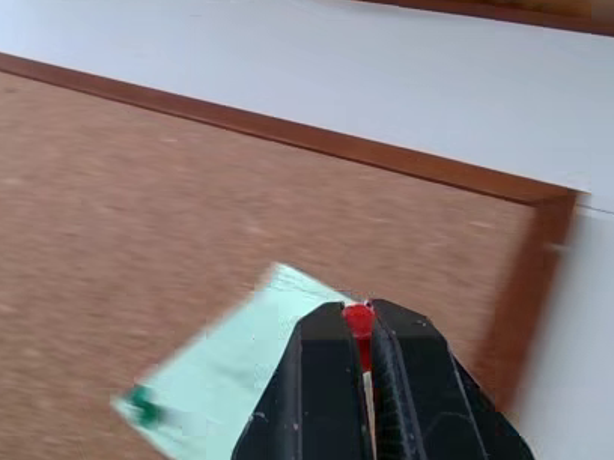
- Which is at a greater distance from the camera, the red pushpin at (x=357, y=313) or the spot at (x=18, y=208)?
= spot at (x=18, y=208)
- I want to know how far the red pushpin at (x=357, y=313) is from the spot at (x=494, y=38). I need it in inches. Just the number.
= 14.1
- The spot at (x=18, y=208) from the spot at (x=98, y=403), distance? I need it in inches. Just the number.
= 4.7
- I'd like to know how much farther the spot at (x=494, y=38) is than the spot at (x=252, y=232) from where the camera is. I need it in inches. Just the number.
= 6.5
- Measure how far the spot at (x=252, y=232) and the spot at (x=139, y=247) are from each other. I need it in inches. Just the number.
= 1.8
- Which has more distance from the camera: the spot at (x=384, y=259) or the spot at (x=98, y=403)?
= spot at (x=384, y=259)
